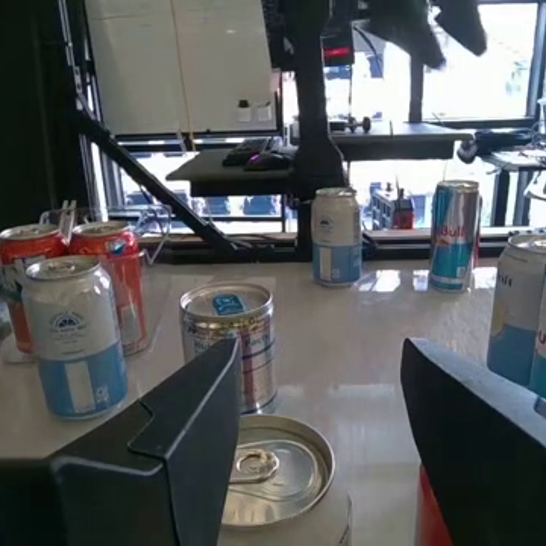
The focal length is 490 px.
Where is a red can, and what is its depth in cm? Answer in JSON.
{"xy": [106, 240], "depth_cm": 44.4}
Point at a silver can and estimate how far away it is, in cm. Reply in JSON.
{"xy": [69, 293], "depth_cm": 35.8}
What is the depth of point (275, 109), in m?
3.15
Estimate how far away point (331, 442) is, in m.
0.36
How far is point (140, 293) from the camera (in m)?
0.48
